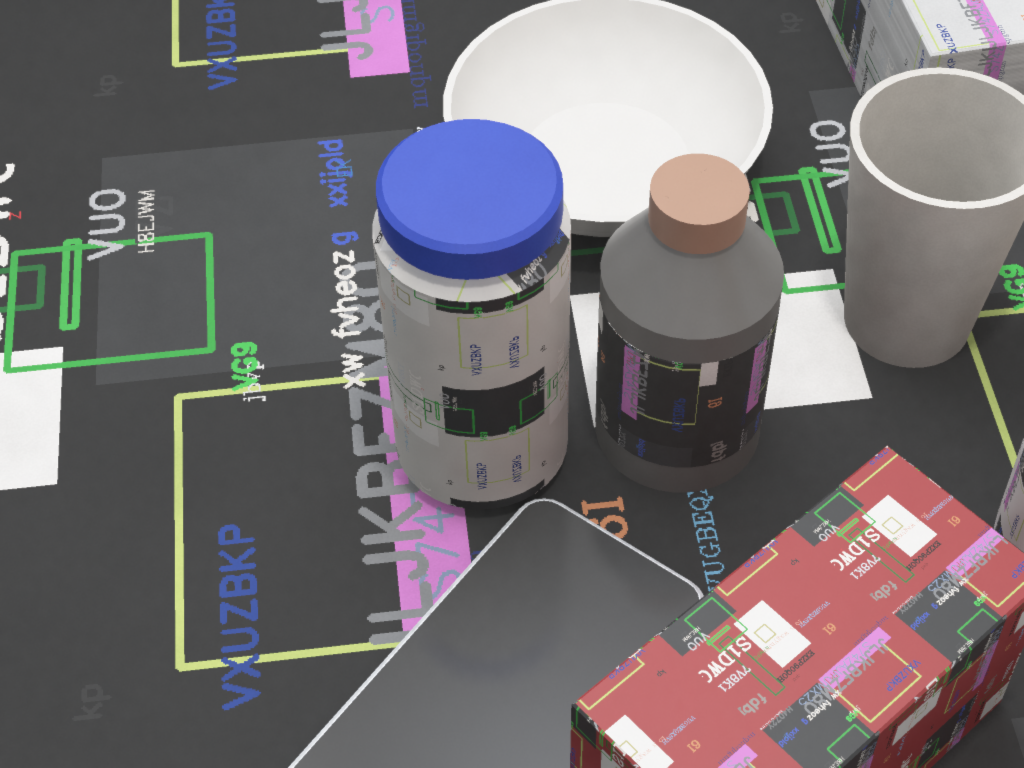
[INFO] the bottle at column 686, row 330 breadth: 56 mm.
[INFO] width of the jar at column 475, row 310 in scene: 58 mm.
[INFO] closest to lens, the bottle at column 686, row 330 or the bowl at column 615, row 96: The bottle.
